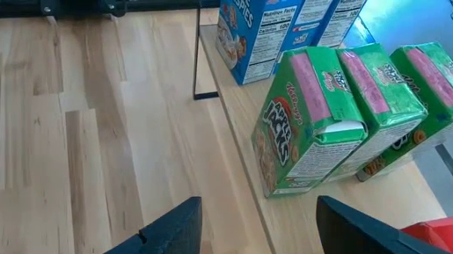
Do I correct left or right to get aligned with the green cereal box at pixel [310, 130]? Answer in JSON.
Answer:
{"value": "right"}
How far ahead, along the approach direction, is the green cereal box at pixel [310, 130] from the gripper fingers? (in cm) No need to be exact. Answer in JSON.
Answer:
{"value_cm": 8}
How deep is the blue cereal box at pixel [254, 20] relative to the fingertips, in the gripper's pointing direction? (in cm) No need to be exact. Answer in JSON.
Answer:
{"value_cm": 19}
